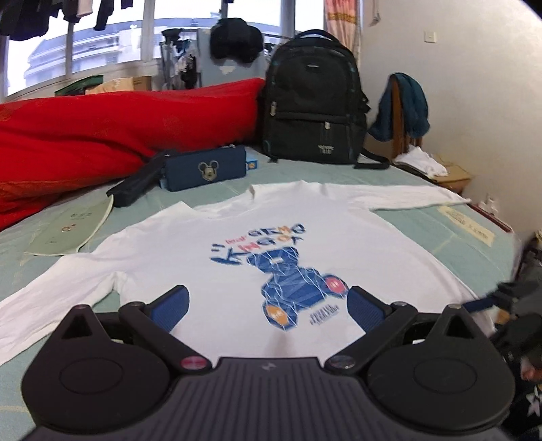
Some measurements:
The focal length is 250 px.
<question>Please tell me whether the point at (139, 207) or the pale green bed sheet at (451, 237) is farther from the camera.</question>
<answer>the point at (139, 207)</answer>
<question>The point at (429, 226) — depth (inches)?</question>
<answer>16.6 inches</answer>
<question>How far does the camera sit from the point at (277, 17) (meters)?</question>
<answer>2.202 meters</answer>
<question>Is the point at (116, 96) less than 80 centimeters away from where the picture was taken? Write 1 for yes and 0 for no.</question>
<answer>1</answer>
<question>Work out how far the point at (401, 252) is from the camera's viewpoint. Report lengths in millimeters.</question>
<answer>337 millimeters</answer>
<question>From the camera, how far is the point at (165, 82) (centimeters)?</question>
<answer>168.5 centimeters</answer>
